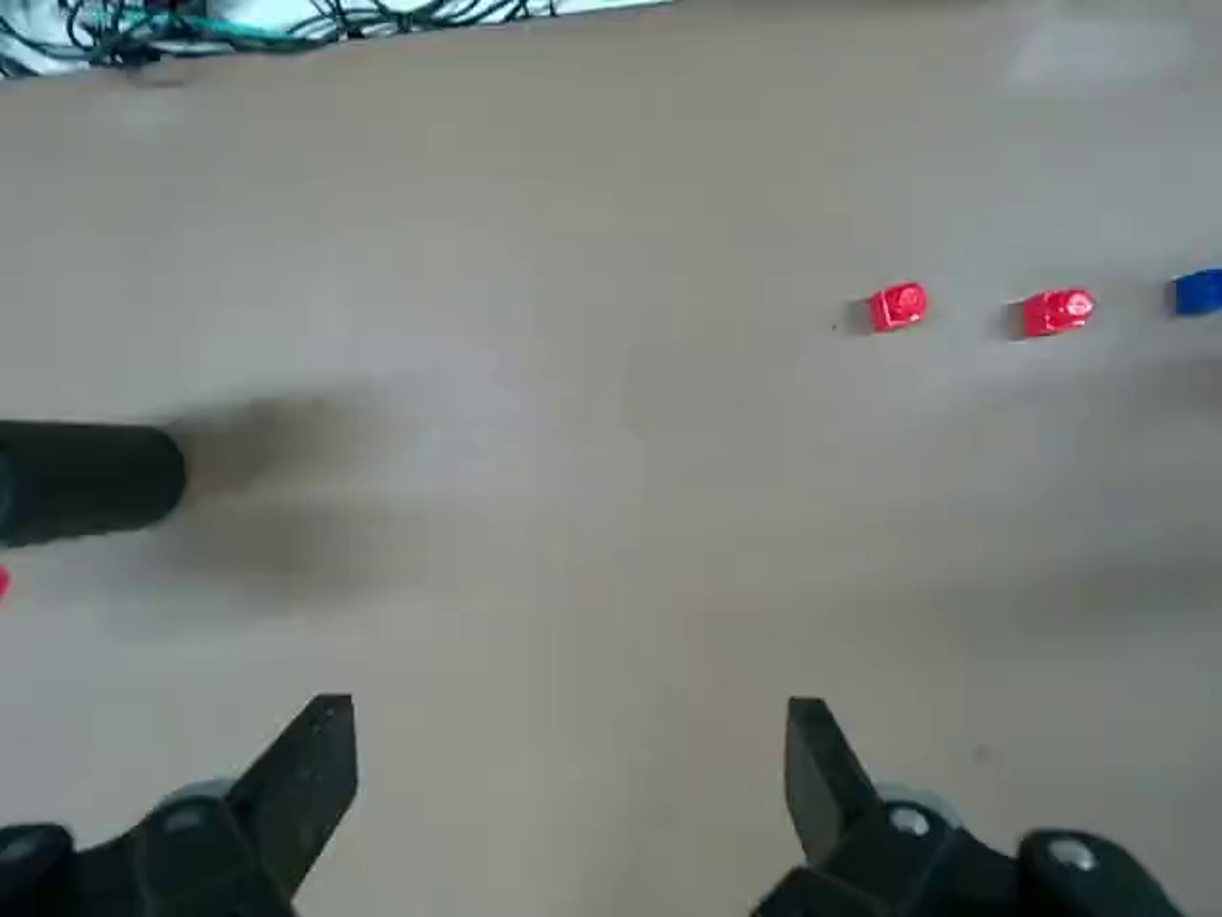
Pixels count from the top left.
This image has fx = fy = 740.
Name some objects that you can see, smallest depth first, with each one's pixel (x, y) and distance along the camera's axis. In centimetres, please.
1. black cylinder: [58, 480], 51.9 cm
2. red toy block: [1047, 312], 60.1 cm
3. red toy block: [904, 304], 60.8 cm

